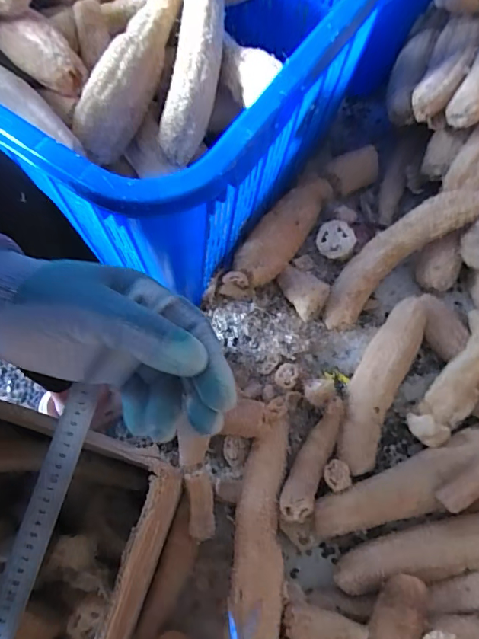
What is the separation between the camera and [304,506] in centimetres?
58.4

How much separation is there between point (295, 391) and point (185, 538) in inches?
10.89

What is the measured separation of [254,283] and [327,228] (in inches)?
6.37

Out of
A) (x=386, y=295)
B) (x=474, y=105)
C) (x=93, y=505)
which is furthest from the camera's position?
(x=386, y=295)

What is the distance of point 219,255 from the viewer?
0.696 meters

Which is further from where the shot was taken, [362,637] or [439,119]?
[439,119]

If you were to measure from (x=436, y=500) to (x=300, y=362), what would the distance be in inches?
11.07

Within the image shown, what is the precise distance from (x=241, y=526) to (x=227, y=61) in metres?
0.651

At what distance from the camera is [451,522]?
2.073ft

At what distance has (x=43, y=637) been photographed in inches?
15.82

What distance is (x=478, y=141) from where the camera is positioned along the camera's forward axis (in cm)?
75.7

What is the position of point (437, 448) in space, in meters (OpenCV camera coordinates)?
(0.291, 0.199, 0.661)

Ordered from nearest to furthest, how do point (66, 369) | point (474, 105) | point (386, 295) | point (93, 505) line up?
1. point (66, 369)
2. point (93, 505)
3. point (474, 105)
4. point (386, 295)

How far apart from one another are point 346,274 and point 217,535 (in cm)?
47.0

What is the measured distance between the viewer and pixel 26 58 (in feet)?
2.153

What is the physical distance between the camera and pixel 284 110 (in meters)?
0.449

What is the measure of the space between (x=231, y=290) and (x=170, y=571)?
43.7cm

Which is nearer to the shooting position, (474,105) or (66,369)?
(66,369)

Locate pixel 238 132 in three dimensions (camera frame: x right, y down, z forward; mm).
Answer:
(-4, -161, 424)

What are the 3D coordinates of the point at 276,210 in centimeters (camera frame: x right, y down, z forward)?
(5.6, -17.2, 77.7)

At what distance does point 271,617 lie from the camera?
52.7 centimetres

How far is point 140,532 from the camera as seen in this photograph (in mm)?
358

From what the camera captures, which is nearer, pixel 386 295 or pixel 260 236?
pixel 260 236
